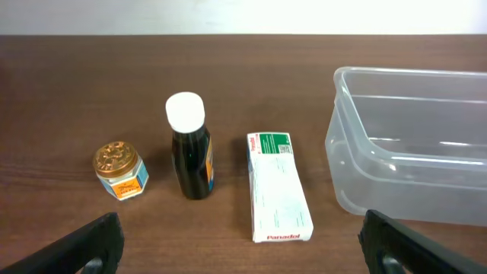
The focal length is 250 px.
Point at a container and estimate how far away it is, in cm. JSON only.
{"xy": [406, 144], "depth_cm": 32.3}
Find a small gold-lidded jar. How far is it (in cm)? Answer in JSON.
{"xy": [120, 170], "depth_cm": 22.9}
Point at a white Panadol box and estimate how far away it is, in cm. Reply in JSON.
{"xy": [281, 217], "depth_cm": 22.0}
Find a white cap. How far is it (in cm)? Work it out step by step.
Position in the image: (185, 107)
Opposite edges: (167, 112), (204, 112)
Apparent size = 204 - 167 = 37 px
Real size: about 2.9 cm
Distance from the camera = focal length * real size / apparent size = 250 * 2.9 / 37 = 19.6 cm
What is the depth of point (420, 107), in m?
0.293
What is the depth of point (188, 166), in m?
0.222
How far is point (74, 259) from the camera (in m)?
0.069
